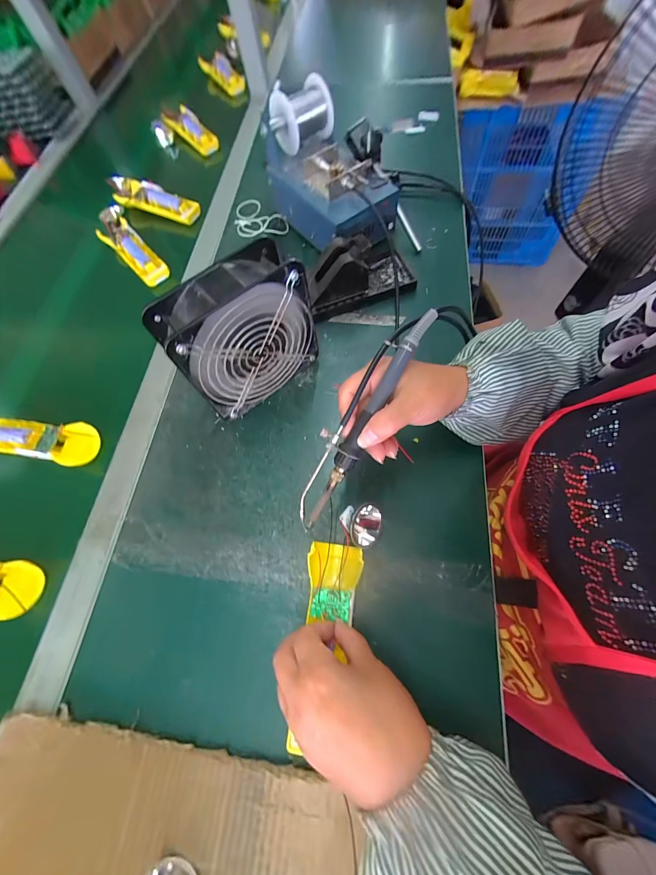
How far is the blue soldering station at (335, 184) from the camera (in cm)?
48.3
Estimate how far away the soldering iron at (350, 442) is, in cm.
26.1
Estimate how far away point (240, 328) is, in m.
0.312
